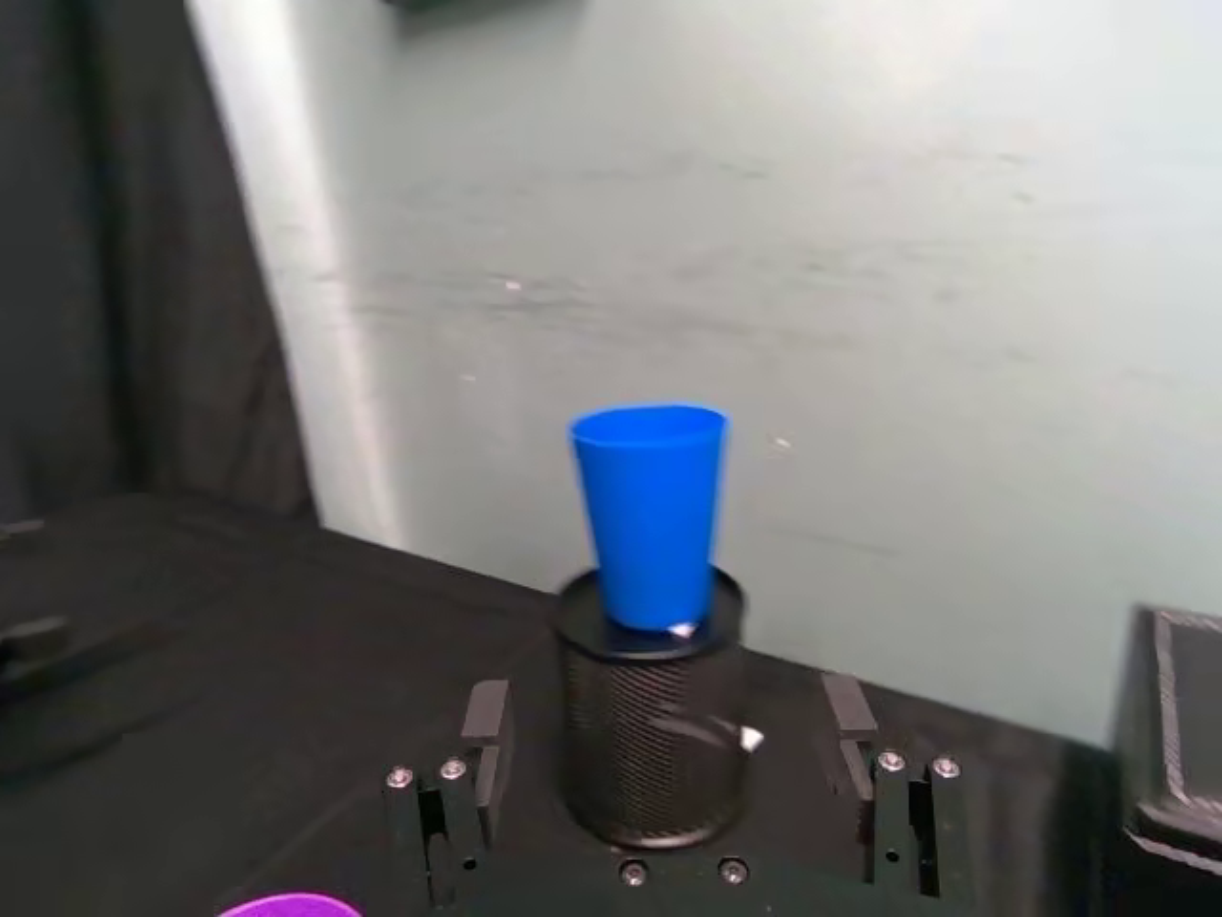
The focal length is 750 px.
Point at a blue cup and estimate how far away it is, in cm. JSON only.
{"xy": [652, 457], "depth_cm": 27.3}
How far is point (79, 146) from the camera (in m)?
0.746
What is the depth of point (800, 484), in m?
0.704
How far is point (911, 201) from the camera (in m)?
0.574
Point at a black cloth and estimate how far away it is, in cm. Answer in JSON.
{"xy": [319, 658], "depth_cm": 48.1}
